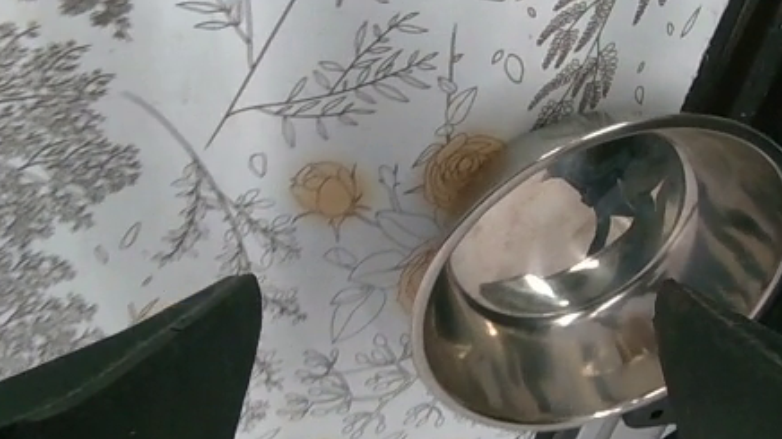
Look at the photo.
Counting only the direction the gripper points, the steel bowl at (605, 267) is ahead of the jaw tips by 2 in.
Relative to my fingers, the steel bowl at (605, 267) is on my right.
